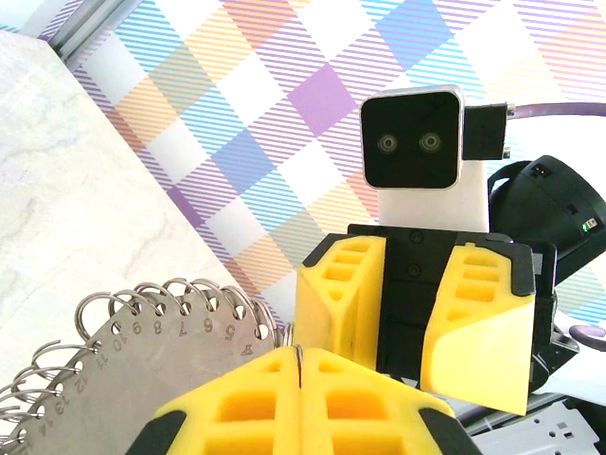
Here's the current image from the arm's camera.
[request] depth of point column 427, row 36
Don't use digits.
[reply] fifty-eight centimetres
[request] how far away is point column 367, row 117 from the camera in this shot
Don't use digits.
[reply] sixteen centimetres
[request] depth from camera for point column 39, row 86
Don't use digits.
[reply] fifty centimetres
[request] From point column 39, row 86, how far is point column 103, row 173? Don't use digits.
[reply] fifteen centimetres
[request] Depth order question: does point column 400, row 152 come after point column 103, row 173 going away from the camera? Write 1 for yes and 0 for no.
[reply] 0
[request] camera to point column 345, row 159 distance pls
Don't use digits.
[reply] sixty-five centimetres
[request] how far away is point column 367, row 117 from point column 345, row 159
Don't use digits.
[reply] fifty centimetres
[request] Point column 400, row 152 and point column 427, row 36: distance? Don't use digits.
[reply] fifty-two centimetres
